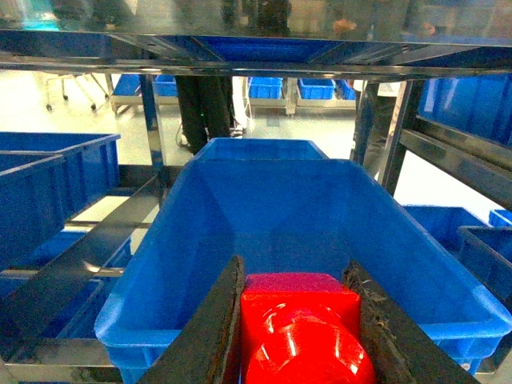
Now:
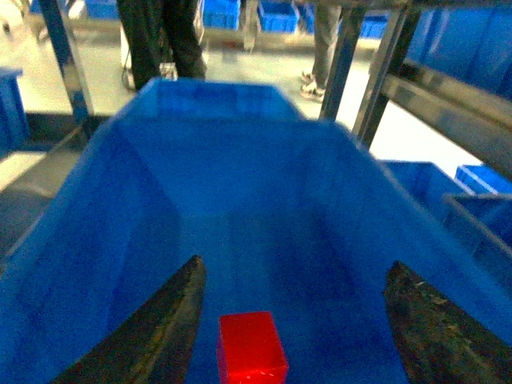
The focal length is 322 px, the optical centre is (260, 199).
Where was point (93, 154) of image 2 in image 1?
[183, 179]
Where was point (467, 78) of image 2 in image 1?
[469, 127]
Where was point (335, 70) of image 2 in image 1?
[359, 126]
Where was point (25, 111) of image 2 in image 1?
[118, 164]
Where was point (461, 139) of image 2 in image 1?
[464, 176]
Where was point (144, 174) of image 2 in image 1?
[210, 199]
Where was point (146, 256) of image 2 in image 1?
[210, 257]
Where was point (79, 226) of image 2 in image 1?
[178, 218]
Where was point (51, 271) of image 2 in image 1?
[168, 235]
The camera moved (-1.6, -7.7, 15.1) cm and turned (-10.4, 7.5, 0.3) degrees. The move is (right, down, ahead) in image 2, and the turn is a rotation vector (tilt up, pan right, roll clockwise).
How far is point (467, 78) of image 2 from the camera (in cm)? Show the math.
In image 1: (469, 127)
Lens distortion: small
Corrected for the turn = (469, 127) rotated by (10.4, -7.5, -0.3) degrees = (423, 69)
Shift in x = 423 − 467 = -44 px
Pixels from centre = 423 − 260 = 163 px
Depth = (focal length × move right − pixels from centre × move ahead) / shift = (322 × (-1.6) − 163 × 15.1) / (-44) = (-515.2 − 2461.3) / (-44) = -2976.5 / (-44) = 67.6 cm
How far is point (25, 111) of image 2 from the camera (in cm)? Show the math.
In image 1: (118, 164)
Lens distortion: small
Corrected for the turn = (118, 164) rotated by (10.4, -7.5, -0.3) degrees = (57, 99)
Shift in x = 57 − 25 = 32 px
Pixels from centre = 57 − 260 = -203 px
Depth = (focal length × move right − pixels from centre × move ahead) / shift = (322 × (-1.6) − (-203) × 15.1) / 32 = (-515.2 − (-3065.3)) / 32 = 2550.1 / 32 = 79.7 cm
